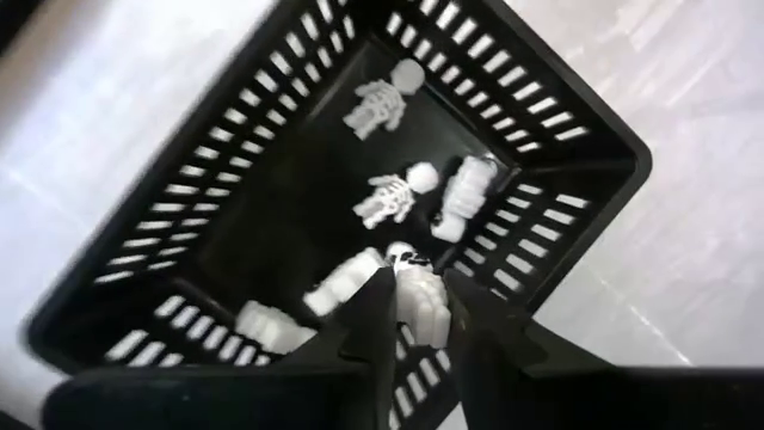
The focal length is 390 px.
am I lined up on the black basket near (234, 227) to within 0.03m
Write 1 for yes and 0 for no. 0
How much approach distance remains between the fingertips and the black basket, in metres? 0.046
